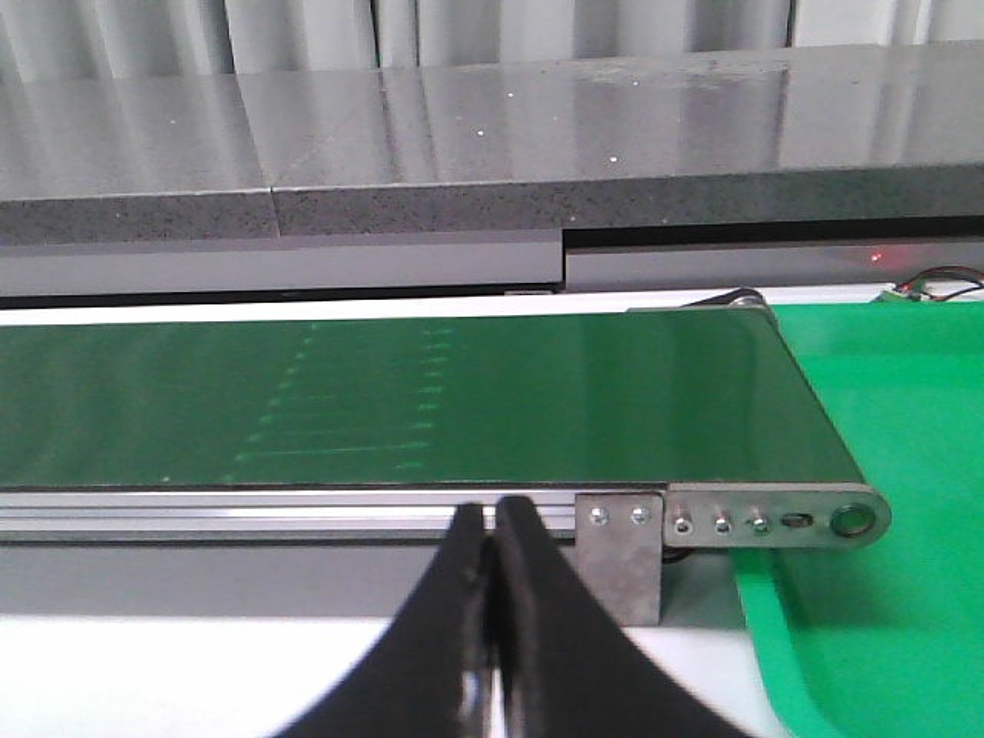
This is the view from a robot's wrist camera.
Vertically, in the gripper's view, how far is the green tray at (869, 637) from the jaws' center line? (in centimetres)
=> 14.1 centimetres down
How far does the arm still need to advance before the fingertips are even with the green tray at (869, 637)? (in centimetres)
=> 14.7 centimetres
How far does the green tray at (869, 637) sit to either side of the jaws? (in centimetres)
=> 14.7 centimetres to the right
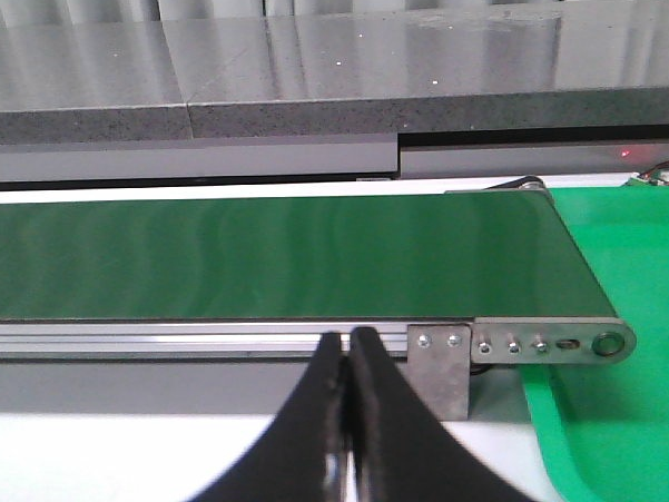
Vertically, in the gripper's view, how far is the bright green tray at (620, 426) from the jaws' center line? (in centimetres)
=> 14.1 centimetres down
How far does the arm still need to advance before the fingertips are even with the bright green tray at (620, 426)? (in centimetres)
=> 14.9 centimetres
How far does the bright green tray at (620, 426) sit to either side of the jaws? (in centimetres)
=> 14.8 centimetres to the right
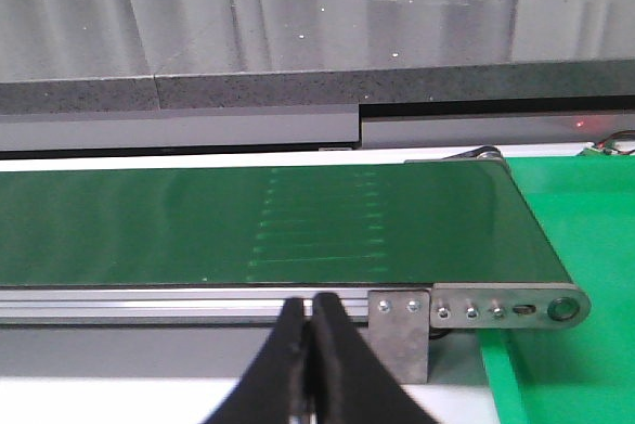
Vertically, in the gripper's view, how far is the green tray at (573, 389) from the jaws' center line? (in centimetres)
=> 14.2 centimetres down
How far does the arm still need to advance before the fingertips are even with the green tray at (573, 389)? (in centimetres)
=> 14.9 centimetres
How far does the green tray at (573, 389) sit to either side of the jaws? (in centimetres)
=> 14.7 centimetres to the right
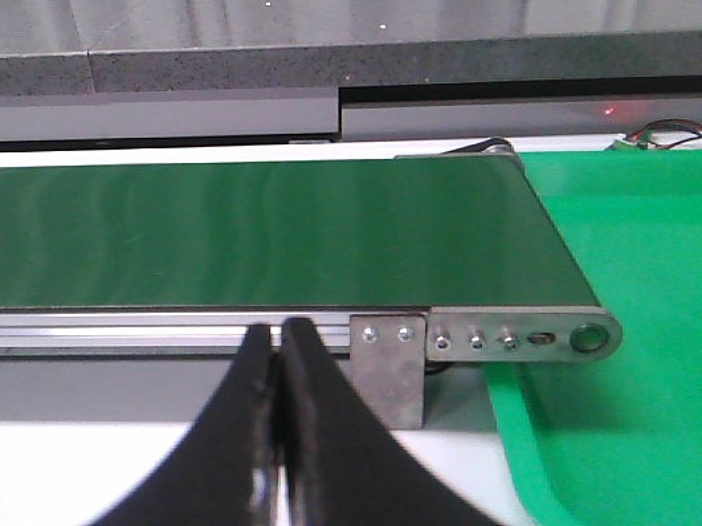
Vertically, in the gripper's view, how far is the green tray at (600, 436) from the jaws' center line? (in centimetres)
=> 14.1 centimetres down
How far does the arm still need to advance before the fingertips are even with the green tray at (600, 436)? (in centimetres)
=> 14.8 centimetres
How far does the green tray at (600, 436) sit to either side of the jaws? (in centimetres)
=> 14.7 centimetres to the right
